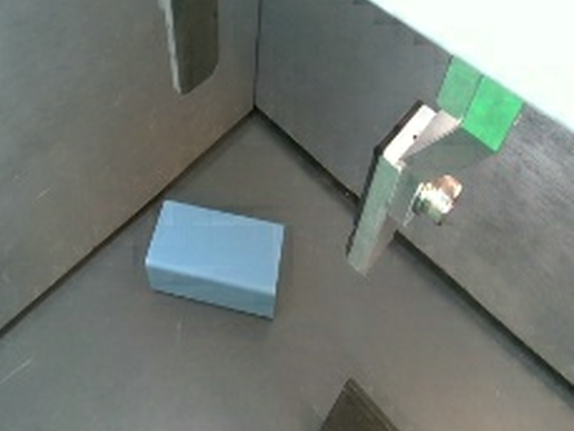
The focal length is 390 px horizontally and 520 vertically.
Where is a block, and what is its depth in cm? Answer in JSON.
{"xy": [216, 259], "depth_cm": 29.8}
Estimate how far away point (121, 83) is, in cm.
33.5
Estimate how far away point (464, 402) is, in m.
0.28
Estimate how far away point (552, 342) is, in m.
0.28
